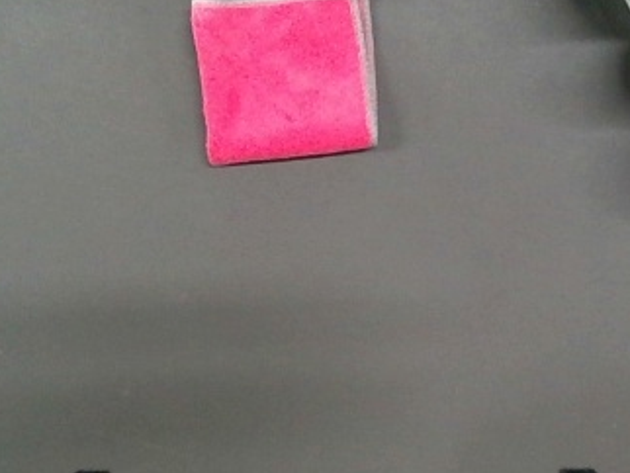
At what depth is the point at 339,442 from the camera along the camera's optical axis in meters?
0.594

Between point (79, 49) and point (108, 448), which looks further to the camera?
point (108, 448)

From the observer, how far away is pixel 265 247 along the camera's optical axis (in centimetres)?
57.0

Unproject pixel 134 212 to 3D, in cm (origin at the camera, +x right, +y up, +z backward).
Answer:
(-13.3, 1.8, -57.3)

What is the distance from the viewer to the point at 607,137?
1.753 ft

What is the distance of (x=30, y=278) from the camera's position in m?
0.590

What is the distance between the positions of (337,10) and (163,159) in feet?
0.545

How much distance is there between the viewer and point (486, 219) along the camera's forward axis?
0.553m

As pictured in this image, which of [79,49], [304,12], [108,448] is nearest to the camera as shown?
[304,12]

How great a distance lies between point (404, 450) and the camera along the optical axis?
591 mm

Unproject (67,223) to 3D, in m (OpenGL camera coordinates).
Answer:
(-0.184, 0.009, -0.579)

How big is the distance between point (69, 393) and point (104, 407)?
1.15 inches

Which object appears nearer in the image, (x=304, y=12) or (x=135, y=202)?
(x=304, y=12)

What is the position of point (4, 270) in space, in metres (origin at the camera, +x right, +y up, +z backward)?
(-0.234, -0.026, -0.590)

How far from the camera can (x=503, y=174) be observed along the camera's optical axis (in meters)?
0.545

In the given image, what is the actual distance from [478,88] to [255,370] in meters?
0.270

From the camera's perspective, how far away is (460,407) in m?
0.581

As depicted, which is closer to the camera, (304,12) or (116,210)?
(304,12)

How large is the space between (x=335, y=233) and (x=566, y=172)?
0.175 metres

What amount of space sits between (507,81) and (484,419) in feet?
0.848

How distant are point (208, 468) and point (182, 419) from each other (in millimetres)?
45

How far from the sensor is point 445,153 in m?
0.546

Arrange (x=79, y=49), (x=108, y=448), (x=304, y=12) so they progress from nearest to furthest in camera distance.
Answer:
(x=304, y=12) < (x=79, y=49) < (x=108, y=448)
